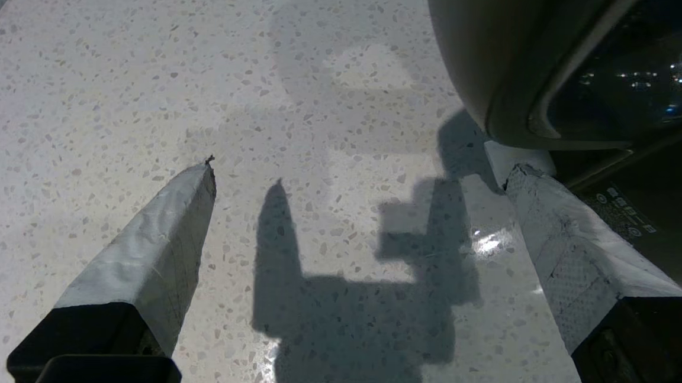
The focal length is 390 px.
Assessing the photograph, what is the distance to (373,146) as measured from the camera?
185 millimetres

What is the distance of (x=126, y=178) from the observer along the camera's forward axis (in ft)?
0.611

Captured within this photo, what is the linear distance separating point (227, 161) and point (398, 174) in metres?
0.082

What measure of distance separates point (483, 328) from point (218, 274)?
0.382 ft

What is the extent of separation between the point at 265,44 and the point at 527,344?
18.8cm

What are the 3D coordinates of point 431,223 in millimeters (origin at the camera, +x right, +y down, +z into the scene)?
(40, 14, 173)

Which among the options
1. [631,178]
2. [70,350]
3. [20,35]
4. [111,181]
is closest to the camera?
[70,350]

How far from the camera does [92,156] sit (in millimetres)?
191

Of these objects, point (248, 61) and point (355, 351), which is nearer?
point (355, 351)

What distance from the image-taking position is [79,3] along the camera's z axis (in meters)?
0.217

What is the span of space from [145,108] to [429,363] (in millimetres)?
183

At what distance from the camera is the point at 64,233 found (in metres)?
0.180

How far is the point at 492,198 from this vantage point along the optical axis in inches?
6.87

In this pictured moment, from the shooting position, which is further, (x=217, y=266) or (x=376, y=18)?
(x=376, y=18)

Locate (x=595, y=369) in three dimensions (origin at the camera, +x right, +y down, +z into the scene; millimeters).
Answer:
(53, 37, 81)

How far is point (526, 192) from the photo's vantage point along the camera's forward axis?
0.113 m

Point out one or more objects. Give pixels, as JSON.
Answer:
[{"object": "kettle", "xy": [542, 55]}]

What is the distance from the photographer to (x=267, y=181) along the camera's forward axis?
18.2 cm
